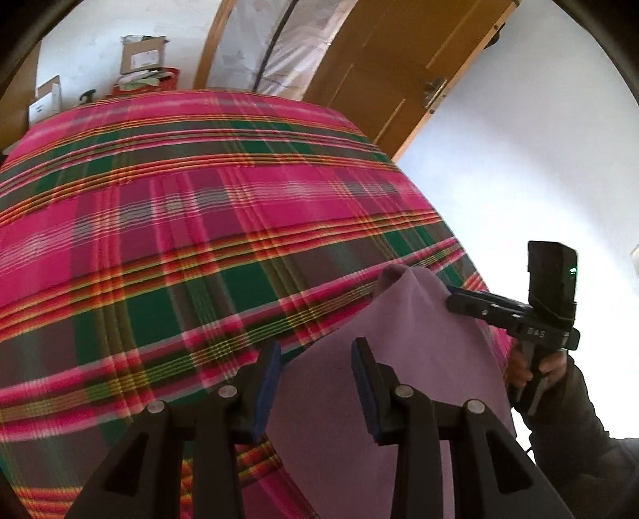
Judging from the image, how far is the spot at column 399, row 119 from the spot at column 389, row 441? Use mm. Just the number.
1179
Judging from the image, how far is the spot at column 192, row 239 from the spot at column 304, row 94? Use mm. Just the number.
1853
Judging from the image, how far is the spot at column 117, row 342 from the spot at column 353, row 187? Use mm. Just the number.
336
How far from the camera would you say the spot at column 399, row 119 is? Use mm. Just the number.
899
Which one is closer to the lens, the spot at column 117, row 342 or the spot at column 307, row 336, in this image?
spot at column 117, row 342
Which is closer to the camera if you compare the spot at column 389, row 441 and the spot at column 353, row 187?
spot at column 389, row 441
Let me know the depth of the spot at column 192, row 239. Use mm. Just the number.
189
Find the depth of the spot at column 304, row 94. Use mm. Just the number.
1471
